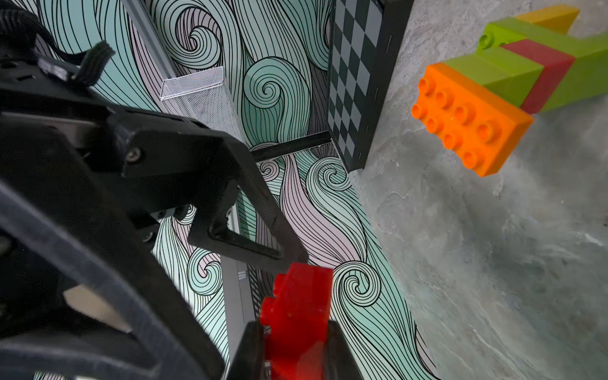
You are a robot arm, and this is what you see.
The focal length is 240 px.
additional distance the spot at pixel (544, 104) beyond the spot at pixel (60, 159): 9.9 cm.
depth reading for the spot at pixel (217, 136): 13.2 cm.
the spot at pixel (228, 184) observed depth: 13.9 cm.
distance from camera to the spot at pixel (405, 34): 35.0 cm.
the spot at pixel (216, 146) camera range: 13.6 cm.
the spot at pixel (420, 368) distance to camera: 52.6 cm.
